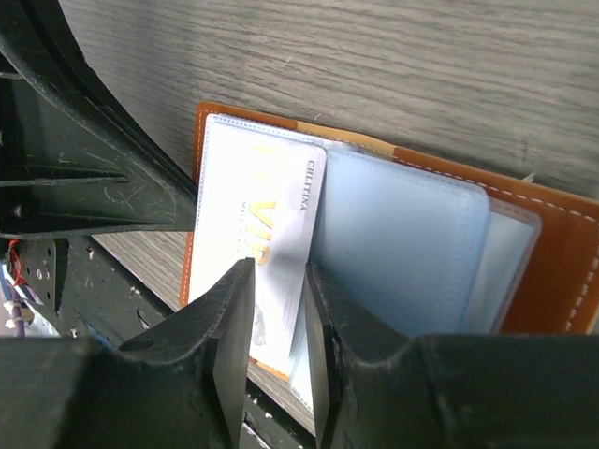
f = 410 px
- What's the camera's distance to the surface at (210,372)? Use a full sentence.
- From where the picture was taken, the surface at (210,372) is about 0.066 m away.
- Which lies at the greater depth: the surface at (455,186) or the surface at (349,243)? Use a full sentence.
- As for the surface at (455,186) and the surface at (349,243), the farther away is the surface at (349,243).
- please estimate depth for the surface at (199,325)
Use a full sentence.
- The camera depth at the surface at (199,325) is 0.085 m.
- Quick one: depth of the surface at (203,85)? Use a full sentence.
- From where the picture was taken, the surface at (203,85) is about 0.177 m away.
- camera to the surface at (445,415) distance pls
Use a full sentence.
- In this image, the depth of the surface at (445,415) is roughly 0.031 m.
